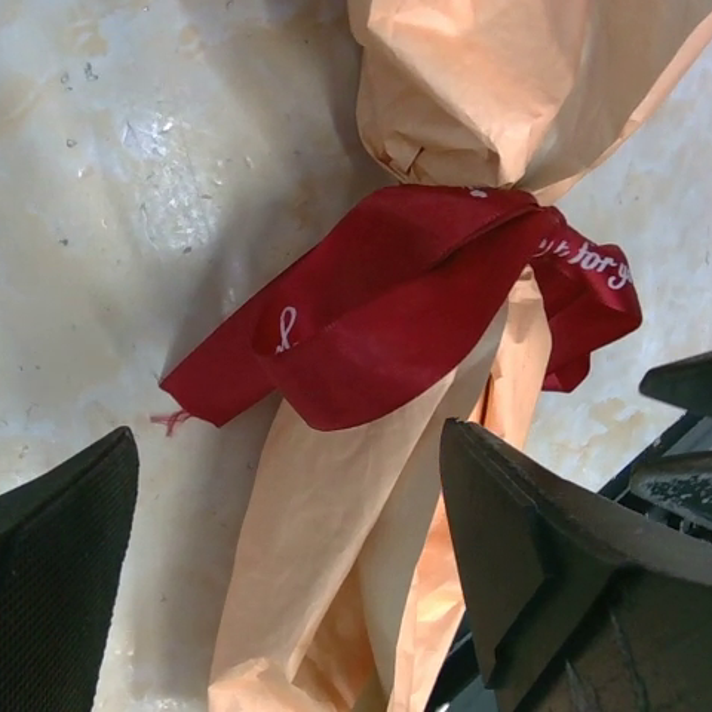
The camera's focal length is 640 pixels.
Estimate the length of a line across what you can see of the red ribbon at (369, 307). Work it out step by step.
Physical span ≈ 12.9 cm
Endpoints: (212, 334), (626, 264)
Span in pixels = sqrt((626 - 212)^2 + (334 - 264)^2) = 420 px
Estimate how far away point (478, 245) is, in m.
0.15
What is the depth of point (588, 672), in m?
0.08
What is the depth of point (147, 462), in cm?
20.0
